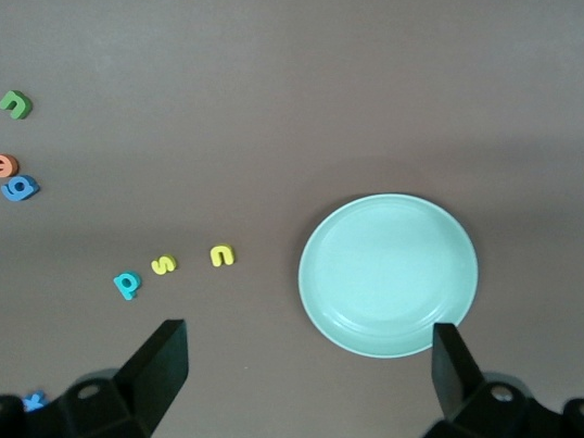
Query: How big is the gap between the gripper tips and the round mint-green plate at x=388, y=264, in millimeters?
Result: Around 329 millimeters, I'd say.
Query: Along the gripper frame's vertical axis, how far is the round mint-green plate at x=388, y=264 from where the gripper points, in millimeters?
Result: Shift 76 millimeters down.
